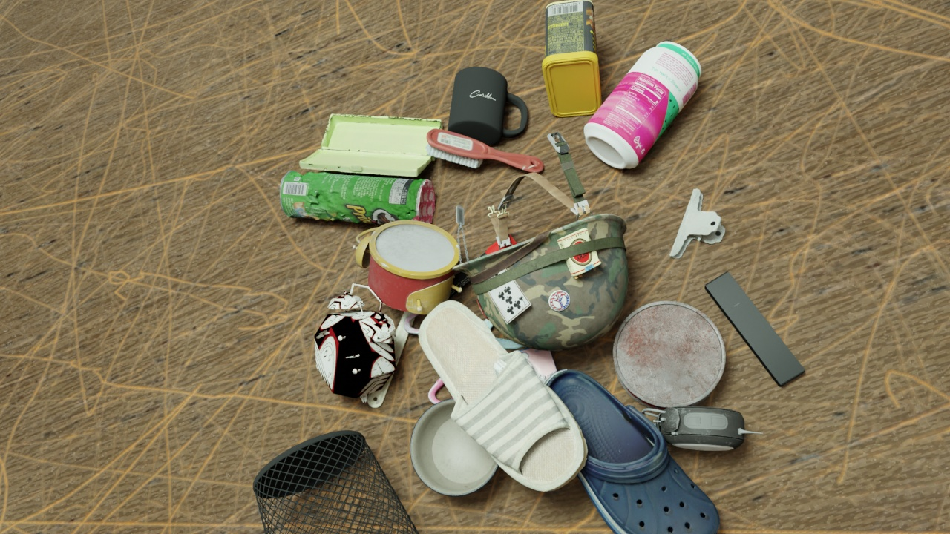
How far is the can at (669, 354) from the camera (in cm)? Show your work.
Edge pixels: (612, 354), (725, 354)
True size parallel to the image plane: about 13.8 cm
Size in pixels = 725 - 612 = 113 px
Focal length: about 680 px
Depth = focal length * true size / size in pixels = 680 * 13.8 / 113 = 83.0 cm
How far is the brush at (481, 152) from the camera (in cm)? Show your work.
Edge pixels: (426, 138), (540, 172)
True size parallel to the image plane: about 17.0 cm
Size in pixels = sqrt((540 - 426)^2 + (172 - 138)^2) = 119 px
Depth = focal length * true size / size in pixels = 680 * 17.0 / 119 = 97.1 cm
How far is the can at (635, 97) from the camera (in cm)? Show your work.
Edge pixels: (687, 49), (599, 159)
True size parallel to the image plane: about 19.1 cm
Size in pixels = sqrt((687 - 599)^2 + (159 - 49)^2) = 141 px
Depth = focal length * true size / size in pixels = 680 * 19.1 / 141 = 92.1 cm
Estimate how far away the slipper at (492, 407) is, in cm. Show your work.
Edge pixels: (423, 319), (577, 473)
True size parallel to the image plane: about 25.7 cm
Size in pixels = sqrt((577 - 423)^2 + (473 - 319)^2) = 218 px
Depth = focal length * true size / size in pixels = 680 * 25.7 / 218 = 80.2 cm
